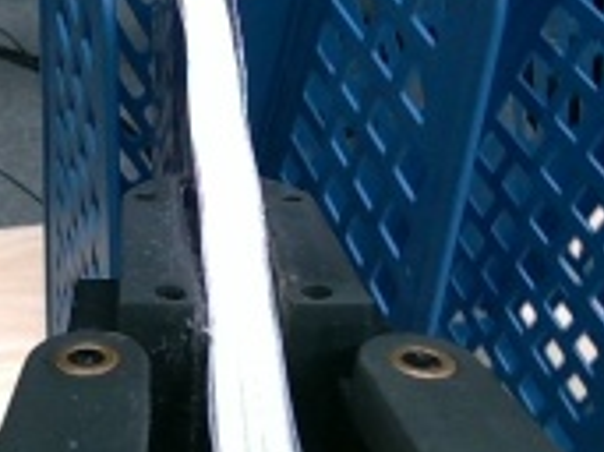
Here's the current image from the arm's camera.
[request] camera to the blue perforated plastic file rack at <531, 82> distance pls
a: 11.3 in
b: 7.0 in
c: 2.6 in
d: 4.3 in
[reply] a
[request] Find the depth of the spot at pixel <97, 90>.
a: 6.2 in
b: 3.5 in
[reply] a
[request] what is distance of the spot at pixel <157, 308> to the camera
a: 3.1 in
b: 1.1 in
c: 5.2 in
d: 1.9 in
[reply] a
